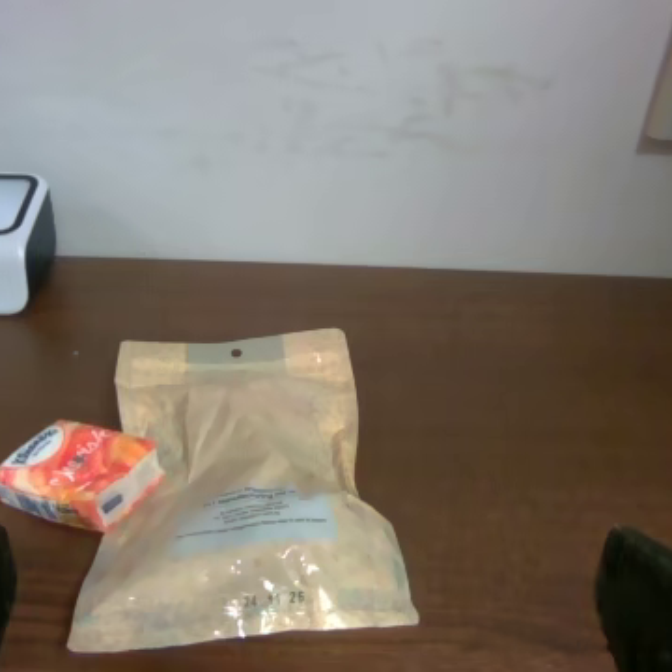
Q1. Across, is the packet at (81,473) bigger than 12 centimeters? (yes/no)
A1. No.

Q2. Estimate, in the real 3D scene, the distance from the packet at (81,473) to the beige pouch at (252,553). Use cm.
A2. Around 10.0 centimeters.

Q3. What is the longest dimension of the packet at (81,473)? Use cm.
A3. Around 7.6 centimeters.

